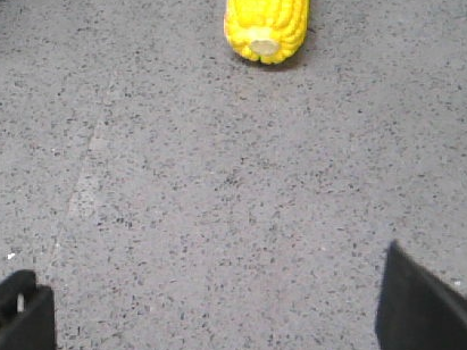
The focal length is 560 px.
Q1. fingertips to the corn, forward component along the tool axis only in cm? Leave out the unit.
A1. 24.5

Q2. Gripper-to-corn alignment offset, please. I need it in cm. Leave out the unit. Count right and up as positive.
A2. [+3.4, +3.5]

